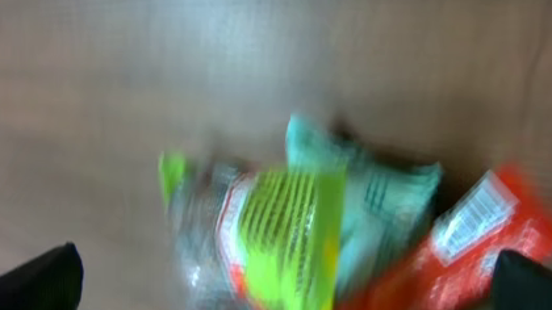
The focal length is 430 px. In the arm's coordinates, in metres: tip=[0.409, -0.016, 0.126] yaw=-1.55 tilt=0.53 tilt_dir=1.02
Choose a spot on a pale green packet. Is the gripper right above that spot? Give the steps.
Pale green packet: pixel (388, 197)
Going straight down, the gripper lands at: (408, 145)
Gap right in the image ≈ -0.001 m
Gap up in the image ≈ -0.017 m
Image right, in the arm's axes = (cos(yaw), sin(yaw)) = (cos(-1.55), sin(-1.55)) = (0.021, -1.000)
Image up, in the arm's axes = (-sin(yaw), cos(yaw)) = (1.000, 0.021)
Move = gap right × image right + gap up × image up = -0.001 × (0.021, -1.000) + (-0.017) × (1.000, 0.021) = (-0.017, 0.001) m
Target = tip + move = (0.409, -0.016) + (-0.017, 0.001) = (0.392, -0.015) m
Distance to move = √((-0.017)² + 0.001²) = 0.017 m
Lined up (within 0.02 m)? 0.017 < 0.02, so yes
